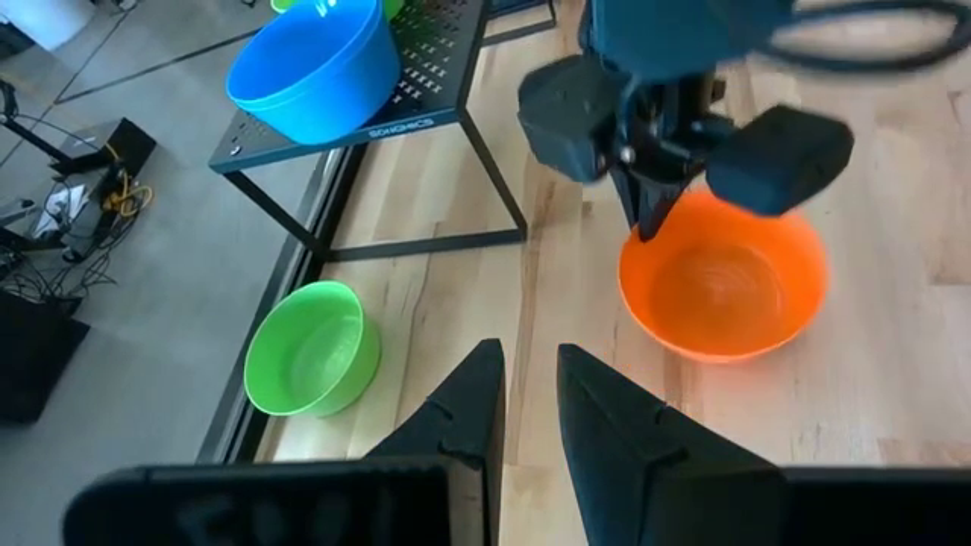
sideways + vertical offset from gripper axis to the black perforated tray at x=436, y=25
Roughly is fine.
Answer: I'd say 52 millimeters to the left and 109 millimeters up.
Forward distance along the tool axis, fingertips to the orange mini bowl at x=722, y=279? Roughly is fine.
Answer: The orange mini bowl at x=722, y=279 is 222 millimeters ahead.
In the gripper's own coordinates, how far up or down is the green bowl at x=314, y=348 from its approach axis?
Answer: The gripper's vertical error to the green bowl at x=314, y=348, expressed in its own frame, is 161 millimeters down.
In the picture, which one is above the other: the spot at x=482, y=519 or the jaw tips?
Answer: In the picture, the jaw tips are above the spot at x=482, y=519.
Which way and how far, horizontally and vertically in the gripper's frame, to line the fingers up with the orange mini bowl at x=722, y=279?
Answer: In the gripper frame, pointing the fingers straight at the orange mini bowl at x=722, y=279 calls for a shift of 150 millimeters to the right and 62 millimeters down.
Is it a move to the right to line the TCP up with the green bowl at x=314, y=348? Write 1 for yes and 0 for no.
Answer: 0
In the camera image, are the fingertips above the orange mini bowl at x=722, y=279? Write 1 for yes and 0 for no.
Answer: 0.
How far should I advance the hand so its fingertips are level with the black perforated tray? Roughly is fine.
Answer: Approx. 317 millimeters.
